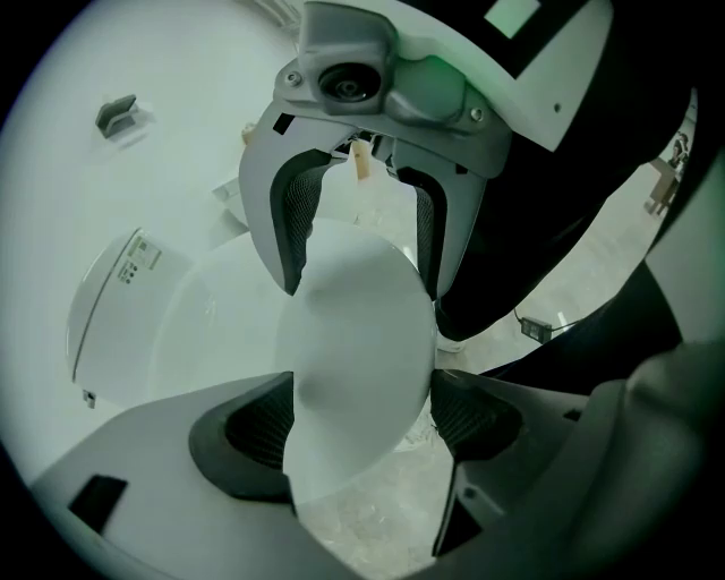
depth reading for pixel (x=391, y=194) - 41.5 inches
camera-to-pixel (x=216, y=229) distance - 28.1 inches
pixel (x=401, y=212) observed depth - 36.6 inches
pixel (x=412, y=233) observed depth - 32.3 inches
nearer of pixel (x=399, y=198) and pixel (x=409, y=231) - Pixel (x=409, y=231)
